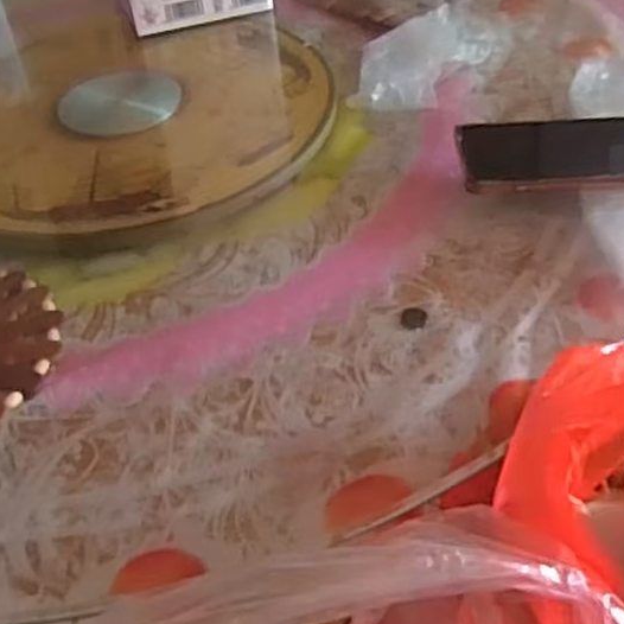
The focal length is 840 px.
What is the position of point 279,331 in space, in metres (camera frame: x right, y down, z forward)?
(-0.019, 0.011, 0.496)

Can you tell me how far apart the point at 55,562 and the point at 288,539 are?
4.33 inches

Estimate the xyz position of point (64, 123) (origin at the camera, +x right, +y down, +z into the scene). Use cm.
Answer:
(-18.8, -14.4, 64.0)

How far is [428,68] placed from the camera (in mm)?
684

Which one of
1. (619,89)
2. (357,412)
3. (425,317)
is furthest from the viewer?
(619,89)

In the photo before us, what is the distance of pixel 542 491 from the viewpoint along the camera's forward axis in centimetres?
30.8

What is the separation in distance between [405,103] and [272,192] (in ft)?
0.484

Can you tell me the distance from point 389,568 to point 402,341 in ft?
0.698

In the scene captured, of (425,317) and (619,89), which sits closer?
(425,317)

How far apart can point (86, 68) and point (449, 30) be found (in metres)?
0.314

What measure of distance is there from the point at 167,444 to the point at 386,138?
30.3 cm

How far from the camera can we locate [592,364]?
1.291 feet

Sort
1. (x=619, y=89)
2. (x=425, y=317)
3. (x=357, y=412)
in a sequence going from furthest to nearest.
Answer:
(x=619, y=89) > (x=425, y=317) > (x=357, y=412)

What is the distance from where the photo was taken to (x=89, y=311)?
515 millimetres

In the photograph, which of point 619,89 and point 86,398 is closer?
point 86,398

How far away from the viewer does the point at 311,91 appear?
0.647 meters

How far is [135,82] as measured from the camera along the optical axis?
0.668m

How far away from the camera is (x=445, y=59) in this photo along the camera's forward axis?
691 millimetres

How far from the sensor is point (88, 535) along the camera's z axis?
40.9cm

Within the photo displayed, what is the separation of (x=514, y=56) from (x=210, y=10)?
26.5cm

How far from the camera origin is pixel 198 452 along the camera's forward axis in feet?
1.443

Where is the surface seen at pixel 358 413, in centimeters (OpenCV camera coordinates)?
(2.5, 5.3, 45.1)

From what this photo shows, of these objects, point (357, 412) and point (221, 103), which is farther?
point (221, 103)
